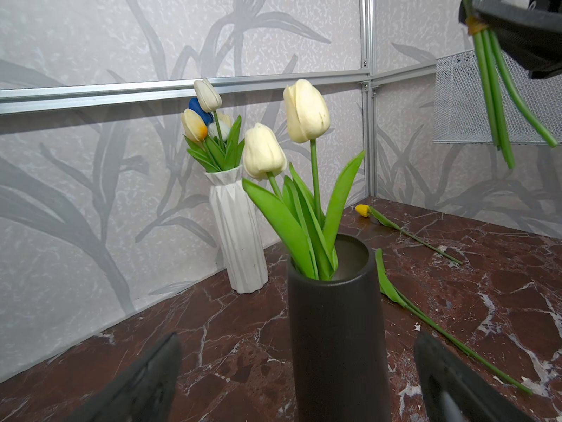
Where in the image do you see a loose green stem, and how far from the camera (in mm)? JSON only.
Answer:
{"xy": [434, 326], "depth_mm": 345}

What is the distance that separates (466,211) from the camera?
0.650m

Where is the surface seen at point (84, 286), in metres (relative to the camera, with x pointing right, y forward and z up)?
(-0.383, 0.493, -0.138)

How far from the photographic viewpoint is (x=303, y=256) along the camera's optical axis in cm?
17.8

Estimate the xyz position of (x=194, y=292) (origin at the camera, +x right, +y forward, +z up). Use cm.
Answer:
(-19.0, 54.0, -16.8)

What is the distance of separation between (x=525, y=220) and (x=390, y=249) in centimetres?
35.6

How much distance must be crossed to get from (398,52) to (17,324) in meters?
1.059

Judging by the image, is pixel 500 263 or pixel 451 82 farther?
pixel 451 82

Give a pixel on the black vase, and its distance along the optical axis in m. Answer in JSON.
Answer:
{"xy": [337, 329], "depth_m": 0.162}

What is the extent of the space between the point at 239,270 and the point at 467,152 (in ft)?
2.171

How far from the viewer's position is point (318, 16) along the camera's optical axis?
651mm

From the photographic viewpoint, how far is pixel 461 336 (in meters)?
0.326

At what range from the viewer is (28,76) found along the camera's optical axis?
40.0 cm

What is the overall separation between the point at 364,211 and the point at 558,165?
433 mm

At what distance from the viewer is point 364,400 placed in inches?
7.08

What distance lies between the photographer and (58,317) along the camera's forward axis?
1.580ft

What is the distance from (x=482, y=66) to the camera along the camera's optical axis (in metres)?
0.163

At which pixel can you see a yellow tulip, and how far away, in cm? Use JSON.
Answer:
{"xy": [362, 210], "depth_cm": 70.9}

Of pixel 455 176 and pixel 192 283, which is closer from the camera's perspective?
pixel 192 283
